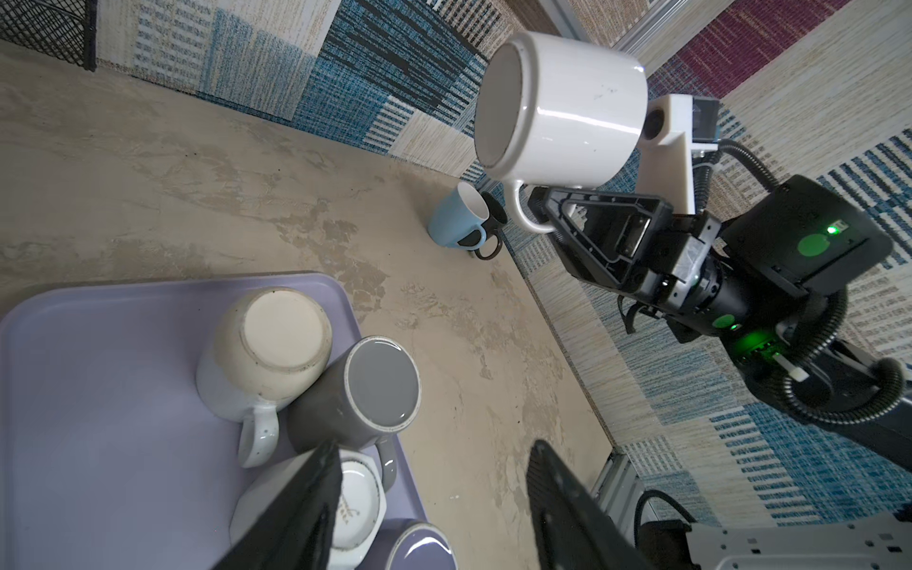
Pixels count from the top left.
(1) If this photo were flipped left-to-right, on which side would the white mug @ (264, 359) appear, left or right?
Solution: Right
(2) Does the part of the lilac tray @ (125, 479) lie within pixel columns 0 to width / 2?
Solution: Yes
(3) Which side of the lilac tray @ (125, 479) do I nudge, right or left, so it ends up farther from the middle of the image?
Solution: Right
